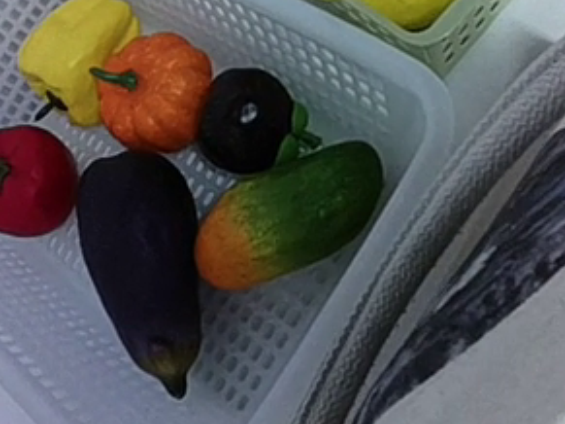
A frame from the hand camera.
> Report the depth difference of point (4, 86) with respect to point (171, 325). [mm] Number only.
81
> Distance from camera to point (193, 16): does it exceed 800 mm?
no
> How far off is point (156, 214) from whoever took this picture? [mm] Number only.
388
